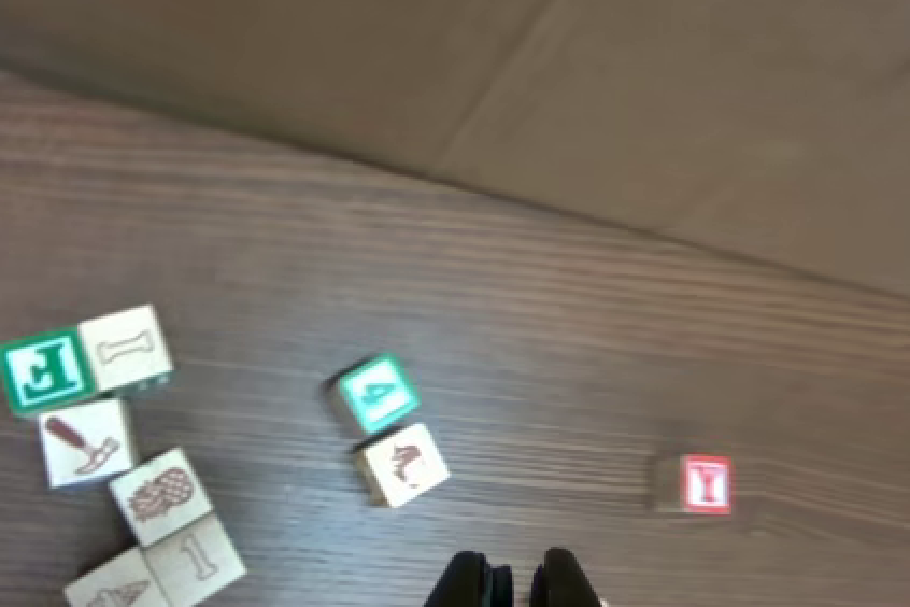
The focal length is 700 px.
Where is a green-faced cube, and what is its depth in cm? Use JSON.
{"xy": [44, 362], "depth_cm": 27.8}
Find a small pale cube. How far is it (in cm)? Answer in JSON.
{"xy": [196, 562], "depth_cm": 28.3}
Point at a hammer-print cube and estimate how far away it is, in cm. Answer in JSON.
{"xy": [87, 429], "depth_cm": 27.9}
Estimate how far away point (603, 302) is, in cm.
41.4
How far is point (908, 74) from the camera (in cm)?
27.5
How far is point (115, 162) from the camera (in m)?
0.33
